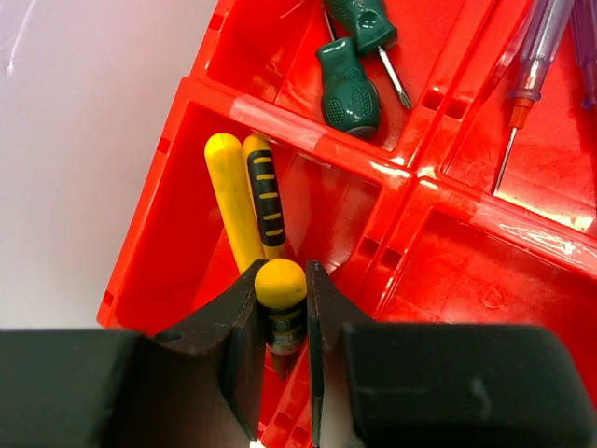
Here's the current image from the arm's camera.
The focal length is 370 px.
Prompt: If you stood in front of the camera facing into its lens, which hand would be on the side of the red tray near <396, 212>: right or left?
Response: left

Prompt: As a diptych made by cutting this image in two, which panel shows the part of the red tray near <396, 212>, right or left?
Response: right

